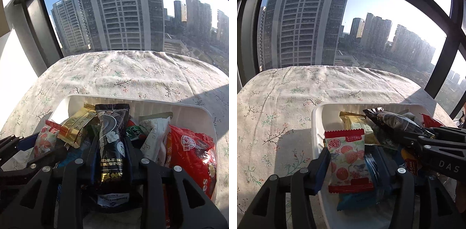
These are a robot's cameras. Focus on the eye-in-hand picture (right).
Which is the more distant of the lychee-print snack packet at <347, 158> and the white bin at <316, 126>?
Answer:
the white bin
If I'm looking through this camera, how far away is the black packet at <394, 121>?
Answer:
150 millimeters
Can you estimate how far the point at <427, 113> is from the white bin at <316, 126>?
Answer:
266 millimeters
Tell me the distance from the camera to the point at <322, 173>.
Answer:
77 millimeters
Find the distance between the point at <327, 34> and the camera.
Answer:
368 millimeters
I'd like to know the distance between the point at <345, 114> and the black packet at <394, 121>.
Answer:
81 millimeters
Depth reading at the point at <345, 114>?
Answer:
189 millimeters
